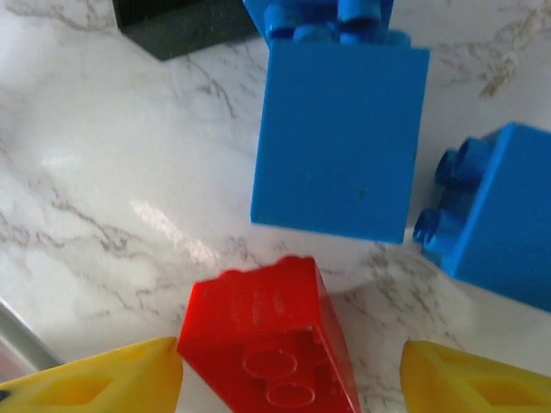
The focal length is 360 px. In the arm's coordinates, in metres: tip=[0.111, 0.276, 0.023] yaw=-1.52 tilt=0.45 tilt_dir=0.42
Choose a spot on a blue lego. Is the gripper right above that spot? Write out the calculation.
Blue lego: pixel (502, 231)
Going straight down, the gripper lands at: (292, 357)
Offset right in the image ~ 0.044 m
Offset up in the image ~ 0.034 m
Image right, in the arm's axes = (cos(yaw), sin(yaw)) = (cos(-1.52), sin(-1.52)) = (0.051, -0.999)
Image up, in the arm's axes = (-sin(yaw), cos(yaw)) = (0.999, 0.051)
Move = offset right * image right + offset up * image up = 0.044 * (0.051, -0.999) + 0.034 * (0.999, 0.051) = (0.036, -0.042) m
Goal = tip + move = (0.111, 0.276) + (0.036, -0.042) = (0.147, 0.234) m
Distance to move = sqrt(0.036**2 + (-0.042)**2) = 0.055 m
Lined up (within 0.02 m)? 0.055 >= 0.02, so no
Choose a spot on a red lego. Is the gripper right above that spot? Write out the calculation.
Red lego: pixel (263, 339)
Going straight down, the gripper lands at: (292, 357)
Offset right in the image ~ -0.002 m
Offset up in the image ~ 0.011 m
Image right, in the arm's axes = (cos(yaw), sin(yaw)) = (cos(-1.52), sin(-1.52)) = (0.051, -0.999)
Image up, in the arm's axes = (-sin(yaw), cos(yaw)) = (0.999, 0.051)
Move = offset right * image right + offset up * image up = -0.002 * (0.051, -0.999) + 0.011 * (0.999, 0.051) = (0.011, 0.003) m
Goal = tip + move = (0.111, 0.276) + (0.011, 0.003) = (0.122, 0.279) m
Distance to move = sqrt(0.011**2 + 0.003**2) = 0.011 m
Lined up (within 0.02 m)? 0.011 < 0.02, so yes
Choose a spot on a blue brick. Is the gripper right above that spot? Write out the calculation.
Blue brick: pixel (343, 103)
Going straight down, the gripper lands at: (292, 357)
Offset right in the image ~ 0.014 m
Offset up in the image ~ 0.058 m
Image right, in the arm's axes = (cos(yaw), sin(yaw)) = (cos(-1.52), sin(-1.52)) = (0.051, -0.999)
Image up, in the arm's axes = (-sin(yaw), cos(yaw)) = (0.999, 0.051)
Move = offset right * image right + offset up * image up = 0.014 * (0.051, -0.999) + 0.058 * (0.999, 0.051) = (0.059, -0.011) m
Goal = tip + move = (0.111, 0.276) + (0.059, -0.011) = (0.170, 0.265) m
Distance to move = sqrt(0.059**2 + (-0.011)**2) = 0.060 m
Lined up (within 0.02 m)? 0.060 >= 0.02, so no
